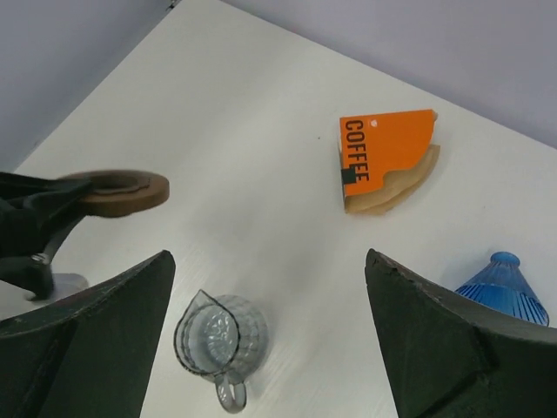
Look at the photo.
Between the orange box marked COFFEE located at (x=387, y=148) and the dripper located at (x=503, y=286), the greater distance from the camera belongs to the orange box marked COFFEE.
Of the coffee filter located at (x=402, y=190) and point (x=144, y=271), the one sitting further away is the coffee filter located at (x=402, y=190).
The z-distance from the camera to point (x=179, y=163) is 22.3 inches.
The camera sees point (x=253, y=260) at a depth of 19.3 inches.
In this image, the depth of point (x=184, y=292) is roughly 19.3 inches.
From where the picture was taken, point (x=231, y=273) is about 19.3 inches away.
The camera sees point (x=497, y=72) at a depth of 17.7 inches.
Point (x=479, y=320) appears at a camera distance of 3.0 inches.
